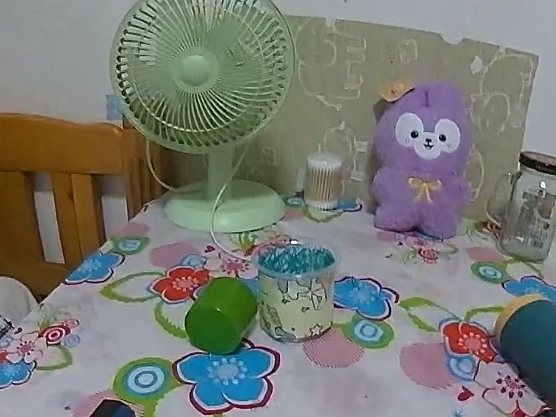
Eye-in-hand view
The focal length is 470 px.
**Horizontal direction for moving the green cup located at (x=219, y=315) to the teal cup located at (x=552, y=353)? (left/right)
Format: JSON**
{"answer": "right"}

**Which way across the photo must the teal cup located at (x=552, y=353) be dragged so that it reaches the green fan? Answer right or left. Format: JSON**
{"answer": "left"}

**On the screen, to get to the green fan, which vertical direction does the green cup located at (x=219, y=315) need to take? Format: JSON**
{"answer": "up"}

